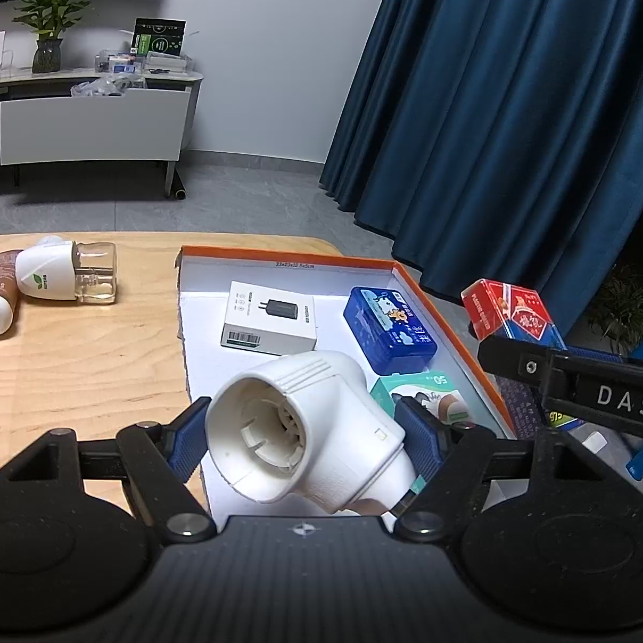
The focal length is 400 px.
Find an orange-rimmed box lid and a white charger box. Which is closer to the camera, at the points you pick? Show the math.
Orange-rimmed box lid: pixel (441, 326), depth: about 35.3 cm
White charger box: pixel (270, 318), depth: about 31.9 cm
Comparison: 31.9 < 35.3
Answer: white charger box
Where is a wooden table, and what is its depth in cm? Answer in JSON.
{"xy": [15, 377], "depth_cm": 23.1}
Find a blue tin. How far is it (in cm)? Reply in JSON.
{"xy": [390, 329], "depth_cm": 34.0}
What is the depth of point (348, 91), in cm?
161.6
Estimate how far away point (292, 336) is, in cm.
31.3
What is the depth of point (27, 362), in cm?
24.4
